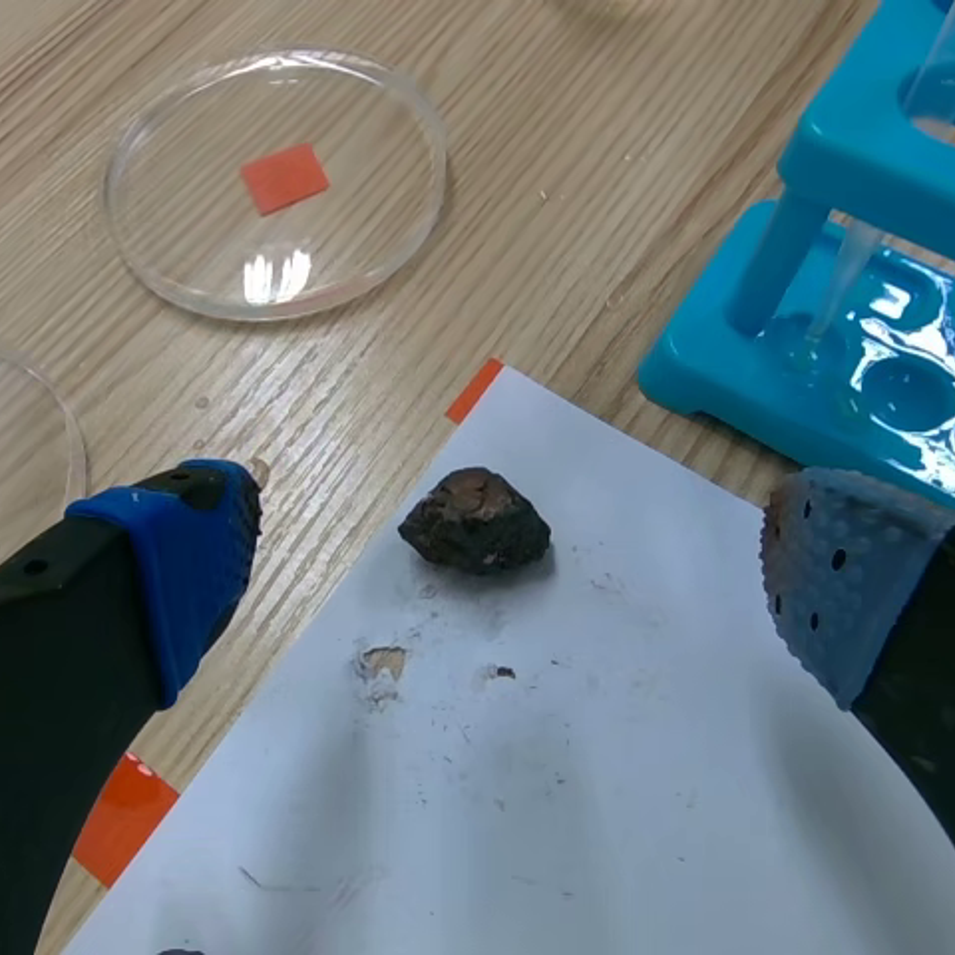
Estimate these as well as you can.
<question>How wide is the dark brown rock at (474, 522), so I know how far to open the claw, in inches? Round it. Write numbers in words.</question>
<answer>one inch</answer>
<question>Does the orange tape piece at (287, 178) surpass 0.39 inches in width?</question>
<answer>yes</answer>
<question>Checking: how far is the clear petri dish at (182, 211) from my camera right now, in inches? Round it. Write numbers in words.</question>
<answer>eight inches</answer>
